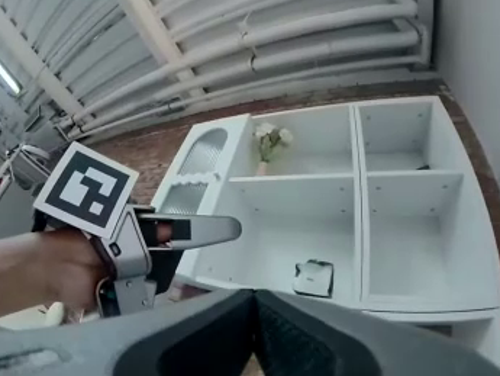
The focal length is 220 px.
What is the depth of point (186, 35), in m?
1.686
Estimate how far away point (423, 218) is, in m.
0.649
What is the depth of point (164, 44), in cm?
164.0
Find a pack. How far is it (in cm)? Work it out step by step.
Position in the image: (313, 278)
Edge pixels: (295, 277), (333, 279)
Span in the image = sqrt((333 - 295)^2 + (279 - 277)^2) = 38 px
Actual span ≈ 8.2 cm
Distance from the camera = focal length * actual span / span in the image = 220 * 8.2 / 38 = 47.5 cm
